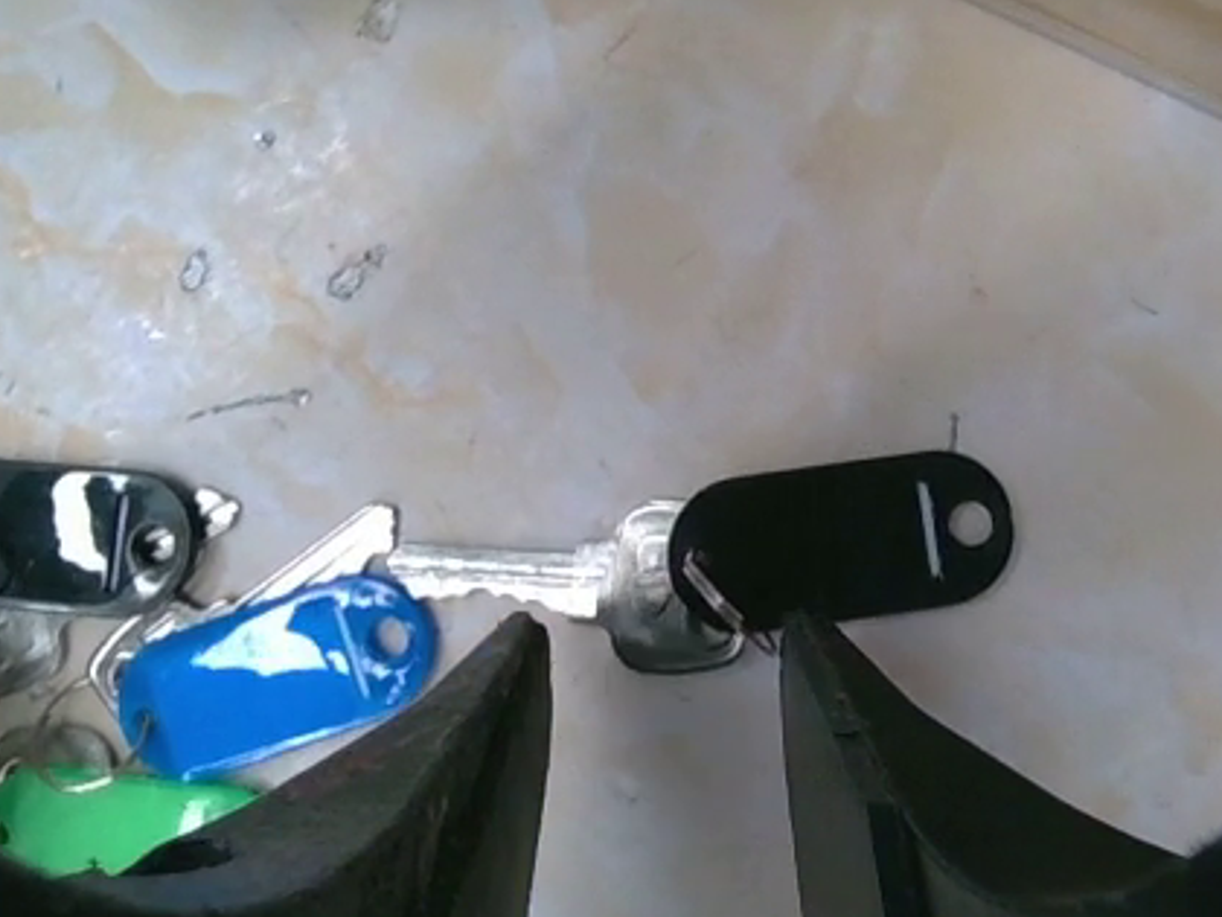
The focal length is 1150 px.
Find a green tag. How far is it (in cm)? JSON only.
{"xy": [103, 822], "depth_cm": 16.8}
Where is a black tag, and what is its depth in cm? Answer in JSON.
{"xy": [839, 542], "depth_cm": 16.1}
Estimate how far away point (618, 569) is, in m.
0.17
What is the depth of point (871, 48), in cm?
16.4
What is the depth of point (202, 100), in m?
0.17
